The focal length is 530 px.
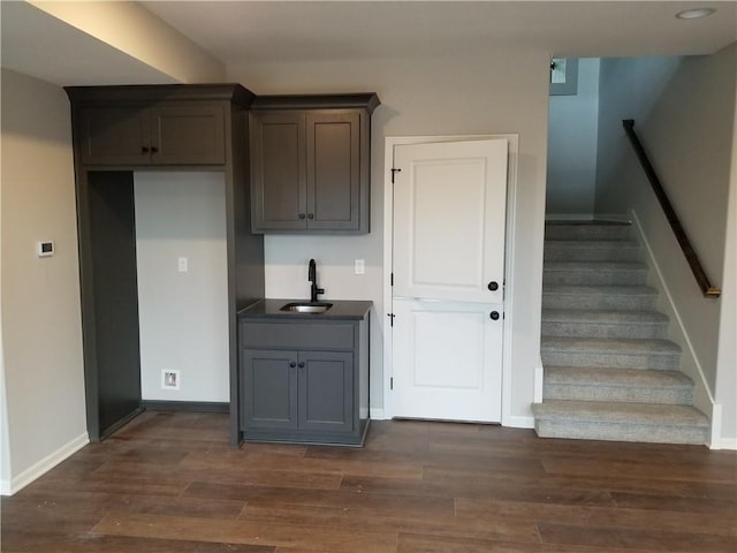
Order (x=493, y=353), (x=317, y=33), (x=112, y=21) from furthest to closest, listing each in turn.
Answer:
(x=493, y=353) > (x=317, y=33) > (x=112, y=21)

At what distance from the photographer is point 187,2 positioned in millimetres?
2758

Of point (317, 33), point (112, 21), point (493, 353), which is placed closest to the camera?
point (112, 21)

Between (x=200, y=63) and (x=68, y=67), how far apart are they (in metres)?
0.87

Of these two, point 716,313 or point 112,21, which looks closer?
point 112,21

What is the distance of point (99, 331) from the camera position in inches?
141

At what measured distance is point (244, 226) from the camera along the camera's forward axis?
3.56m

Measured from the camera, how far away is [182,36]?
10.6 feet

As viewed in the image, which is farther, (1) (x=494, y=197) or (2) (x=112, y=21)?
(1) (x=494, y=197)

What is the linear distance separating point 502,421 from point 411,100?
7.88 ft

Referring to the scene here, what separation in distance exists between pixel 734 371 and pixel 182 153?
3.84 m

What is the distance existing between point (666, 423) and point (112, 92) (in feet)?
13.8

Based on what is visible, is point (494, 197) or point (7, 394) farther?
point (494, 197)

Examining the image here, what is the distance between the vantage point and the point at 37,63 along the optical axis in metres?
2.79

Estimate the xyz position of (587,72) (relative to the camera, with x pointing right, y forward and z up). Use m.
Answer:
(2.46, 5.91, 2.29)

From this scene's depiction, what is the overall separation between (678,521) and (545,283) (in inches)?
90.1

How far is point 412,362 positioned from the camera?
3.92 m

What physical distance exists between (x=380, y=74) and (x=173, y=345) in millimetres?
2565

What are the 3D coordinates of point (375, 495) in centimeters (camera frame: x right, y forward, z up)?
(4, 289, -121)

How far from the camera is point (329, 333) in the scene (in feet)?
11.2

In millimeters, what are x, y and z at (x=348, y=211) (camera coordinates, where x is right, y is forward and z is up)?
(-137, 3580, 442)

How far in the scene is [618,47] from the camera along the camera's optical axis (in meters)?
3.45

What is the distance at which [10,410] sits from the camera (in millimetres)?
2922
